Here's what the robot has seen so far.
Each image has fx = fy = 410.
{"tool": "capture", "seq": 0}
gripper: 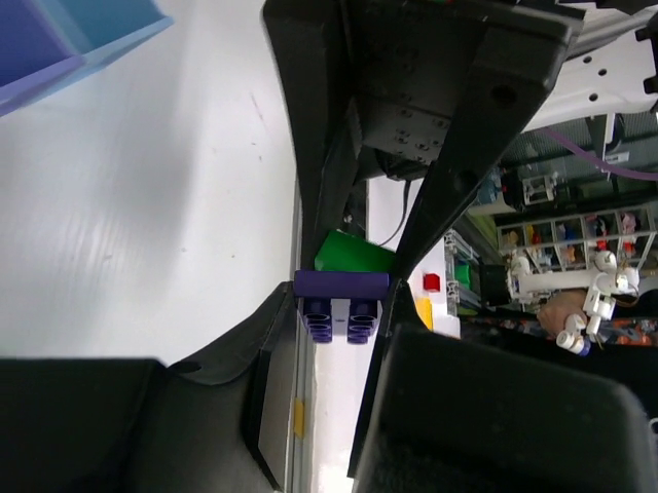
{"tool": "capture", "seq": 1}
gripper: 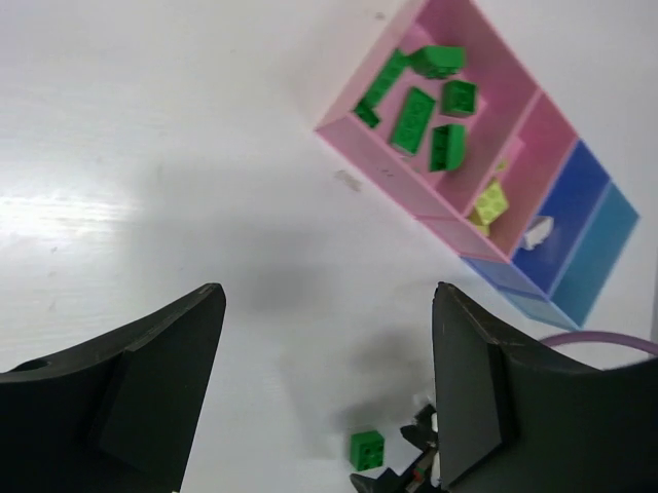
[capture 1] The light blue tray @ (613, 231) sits 49.7 cm from the camera.
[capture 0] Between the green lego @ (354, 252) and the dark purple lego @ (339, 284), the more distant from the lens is the green lego.
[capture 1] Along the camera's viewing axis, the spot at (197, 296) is 12.8 cm out.
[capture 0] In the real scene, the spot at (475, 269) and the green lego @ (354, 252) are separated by 98.9 cm, point to point.
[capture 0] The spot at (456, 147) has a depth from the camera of 12.7 cm.
